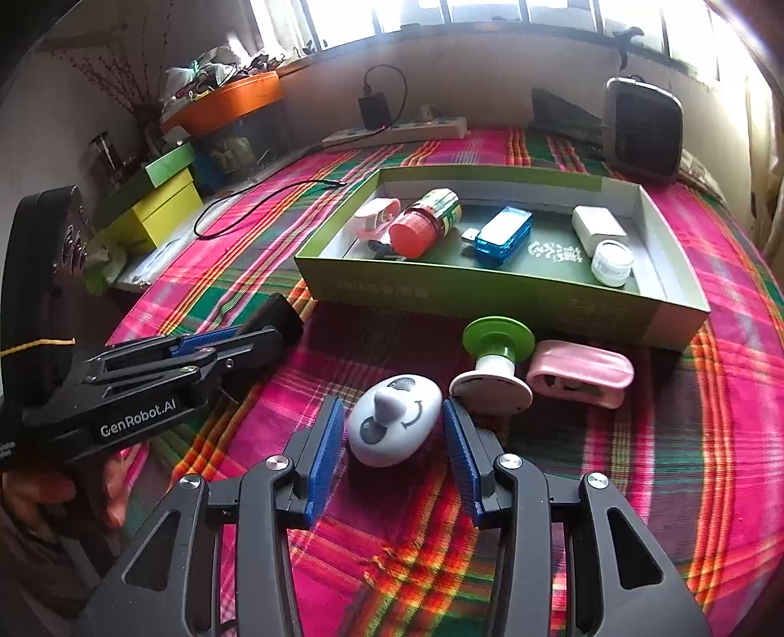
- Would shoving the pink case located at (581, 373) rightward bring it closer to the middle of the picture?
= no
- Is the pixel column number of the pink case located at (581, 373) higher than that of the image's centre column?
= yes
